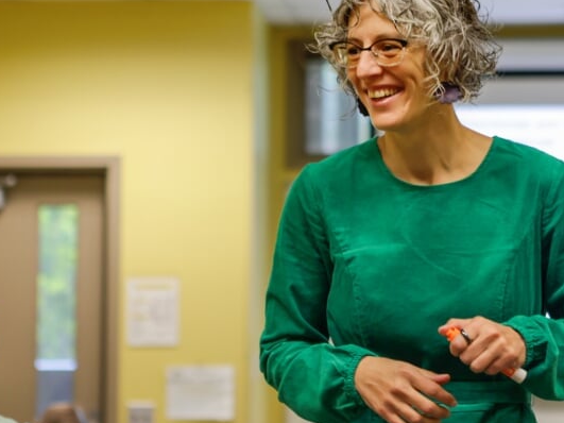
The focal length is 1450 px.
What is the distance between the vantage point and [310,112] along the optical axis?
6.69 meters

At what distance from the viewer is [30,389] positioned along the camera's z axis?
20.3 ft

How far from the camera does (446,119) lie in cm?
152

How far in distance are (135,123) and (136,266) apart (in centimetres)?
59

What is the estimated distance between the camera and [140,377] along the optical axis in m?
5.96

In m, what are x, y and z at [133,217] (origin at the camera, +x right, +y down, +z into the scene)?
(-0.61, 0.02, 6.01)

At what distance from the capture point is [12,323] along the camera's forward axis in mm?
6197

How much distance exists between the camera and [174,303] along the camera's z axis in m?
5.97

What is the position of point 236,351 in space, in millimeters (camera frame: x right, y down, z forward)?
(-186, 570, 5943)

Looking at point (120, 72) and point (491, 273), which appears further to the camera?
point (120, 72)

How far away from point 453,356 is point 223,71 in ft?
15.0

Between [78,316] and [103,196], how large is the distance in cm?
52

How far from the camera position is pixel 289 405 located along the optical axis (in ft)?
4.94

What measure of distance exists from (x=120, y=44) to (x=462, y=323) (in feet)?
15.8

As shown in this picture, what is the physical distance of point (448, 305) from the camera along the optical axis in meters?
1.47

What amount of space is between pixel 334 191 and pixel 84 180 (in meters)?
4.69

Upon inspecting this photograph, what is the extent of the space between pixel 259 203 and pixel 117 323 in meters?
0.81

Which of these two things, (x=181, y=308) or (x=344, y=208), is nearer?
(x=344, y=208)

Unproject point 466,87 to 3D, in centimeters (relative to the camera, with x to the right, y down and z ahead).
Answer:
(19, -13, 150)

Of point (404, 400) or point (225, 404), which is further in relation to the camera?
point (225, 404)

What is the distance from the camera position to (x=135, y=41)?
602 centimetres
